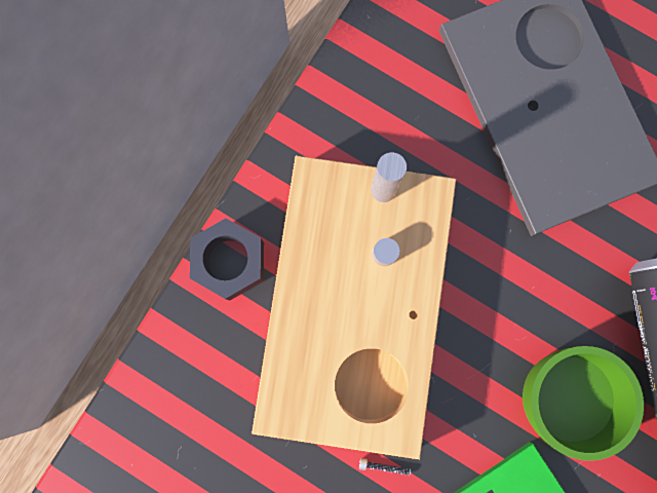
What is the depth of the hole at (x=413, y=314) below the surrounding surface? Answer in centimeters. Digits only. 0.6
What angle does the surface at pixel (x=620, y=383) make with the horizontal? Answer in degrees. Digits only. 85
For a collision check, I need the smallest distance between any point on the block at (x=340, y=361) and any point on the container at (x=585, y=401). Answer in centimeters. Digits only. 5.3
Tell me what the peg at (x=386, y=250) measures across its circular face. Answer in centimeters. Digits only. 1.3
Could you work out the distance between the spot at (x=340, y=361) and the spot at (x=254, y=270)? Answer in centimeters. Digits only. 6.8
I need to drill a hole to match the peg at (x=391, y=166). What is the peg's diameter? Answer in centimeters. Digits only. 1.4
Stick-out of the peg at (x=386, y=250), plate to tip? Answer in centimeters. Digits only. 1.4
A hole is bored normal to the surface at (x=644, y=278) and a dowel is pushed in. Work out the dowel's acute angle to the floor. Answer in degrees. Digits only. 18
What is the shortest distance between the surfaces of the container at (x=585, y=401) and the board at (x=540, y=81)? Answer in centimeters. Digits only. 6.5
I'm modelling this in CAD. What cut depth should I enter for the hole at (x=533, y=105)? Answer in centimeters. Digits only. 0.9
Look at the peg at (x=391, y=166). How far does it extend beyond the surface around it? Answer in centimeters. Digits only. 5.4
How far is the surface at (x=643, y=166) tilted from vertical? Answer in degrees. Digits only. 90
